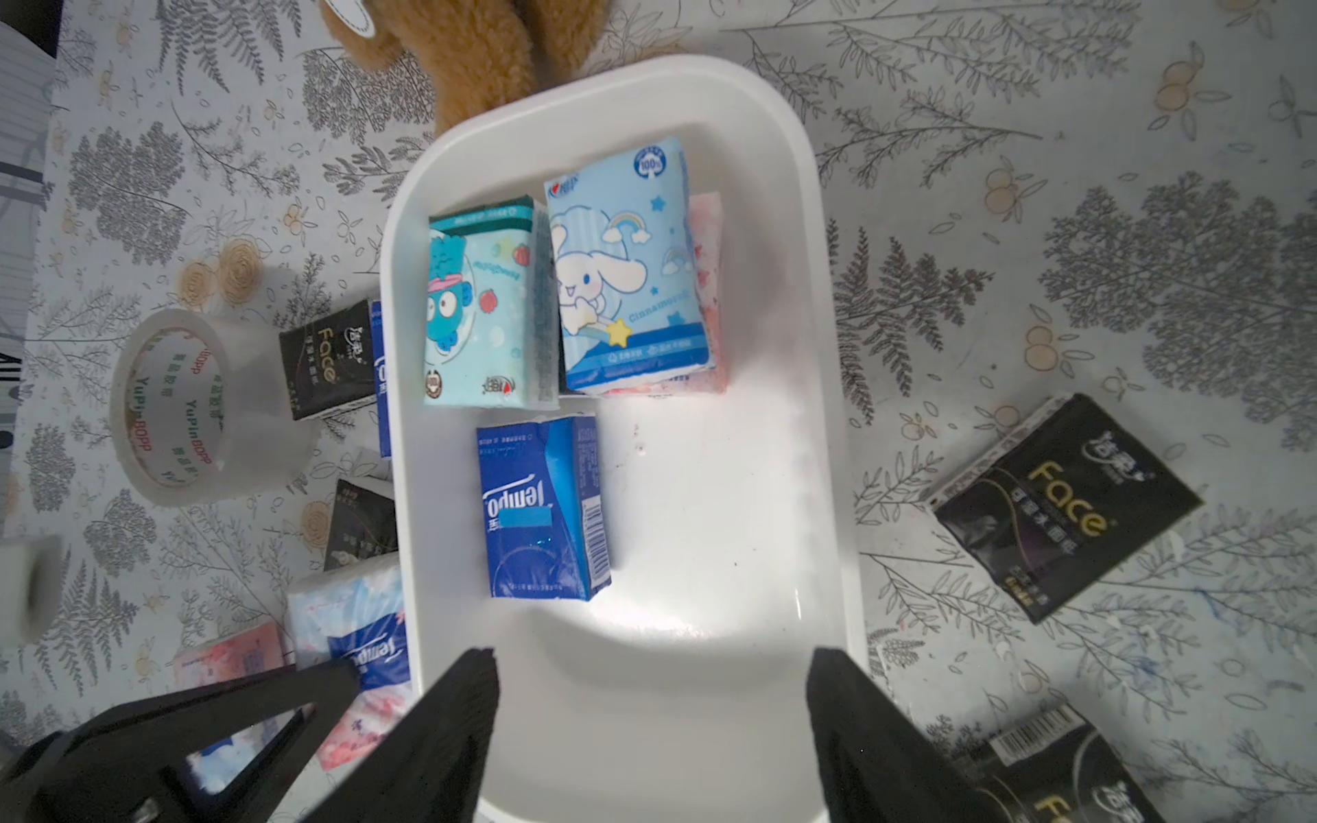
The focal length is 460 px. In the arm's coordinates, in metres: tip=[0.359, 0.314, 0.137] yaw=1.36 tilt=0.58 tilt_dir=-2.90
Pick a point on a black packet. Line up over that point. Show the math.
Black packet: at (1067, 495)
Spot straight below the gripper: (725, 548)
Error right in the picture ≈ 0.118 m
Error up in the picture ≈ 0.029 m
Picture right, in the arm's axes = (cos(yaw), sin(yaw)) = (cos(1.36), sin(1.36)) = (0.209, 0.978)
Picture up, in the arm's axes = (-sin(yaw), cos(yaw)) = (-0.978, 0.209)
Move = error right · picture right + error up · picture up = 0.118 · (0.209, 0.978) + 0.029 · (-0.978, 0.209) = (-0.004, 0.121) m
Goal = tip + move = (0.359, 0.314) + (-0.004, 0.121) = (0.355, 0.435) m
Distance to move = √((-0.004)² + 0.121²) = 0.121 m
Lined up before the move (within 0.02 m)? 0.121 ≥ 0.02, so no
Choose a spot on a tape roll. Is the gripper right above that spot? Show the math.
Tape roll: at (194, 392)
Spot straight below the gripper: (725, 548)
Error right in the picture ≈ -0.325 m
Error up in the picture ≈ 0.070 m
Picture right, in the arm's axes = (cos(yaw), sin(yaw)) = (cos(1.36), sin(1.36)) = (0.209, 0.978)
Picture up, in the arm's axes = (-sin(yaw), cos(yaw)) = (-0.978, 0.209)
Move = error right · picture right + error up · picture up = -0.325 · (0.209, 0.978) + 0.070 · (-0.978, 0.209) = (-0.136, -0.303) m
Goal = tip + move = (0.359, 0.314) + (-0.136, -0.303) = (0.223, 0.011) m
Distance to move = √((-0.136)² + (-0.303)²) = 0.332 m
Lined up (within 0.02 m)? 0.332 ≥ 0.02, so no
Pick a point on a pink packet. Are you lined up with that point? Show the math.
Pink packet: at (710, 207)
Spot straight below the gripper: (725, 548)
Error right in the picture ≈ -0.001 m
Error up in the picture ≈ 0.131 m
Picture right, in the arm's axes = (cos(yaw), sin(yaw)) = (cos(1.36), sin(1.36)) = (0.209, 0.978)
Picture up, in the arm's axes = (-sin(yaw), cos(yaw)) = (-0.978, 0.209)
Move = error right · picture right + error up · picture up = -0.001 · (0.209, 0.978) + 0.131 · (-0.978, 0.209) = (-0.128, 0.026) m
Goal = tip + move = (0.359, 0.314) + (-0.128, 0.026) = (0.231, 0.340) m
Distance to move = √((-0.128)² + 0.026²) = 0.131 m
Lined up (within 0.02 m)? 0.131 ≥ 0.02, so no
